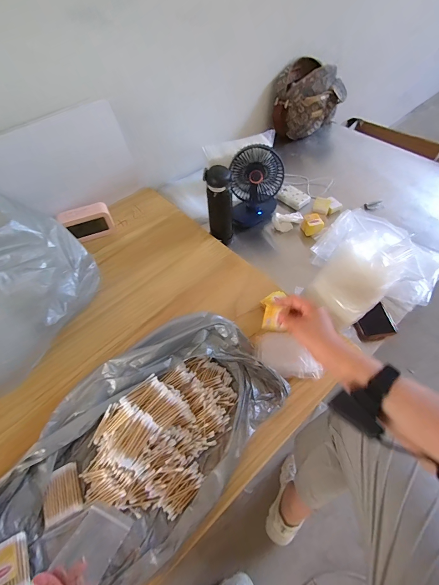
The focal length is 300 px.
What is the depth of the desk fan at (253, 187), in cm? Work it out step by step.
Edge pixels: (251, 144), (257, 225)
Actual span ≈ 23.0 cm
Span in the image = sqrt((257 - 251)^2 + (225 - 144)^2) = 81 px
Depth = focal length * actual span / span in the image = 300 * 23.0 / 81 = 85.2 cm
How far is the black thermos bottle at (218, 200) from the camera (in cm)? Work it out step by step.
Edge pixels: (216, 164), (224, 245)
Actual span ≈ 20.7 cm
Span in the image = sqrt((224 - 216)^2 + (245 - 164)^2) = 81 px
Depth = focal length * actual span / span in the image = 300 * 20.7 / 81 = 76.7 cm
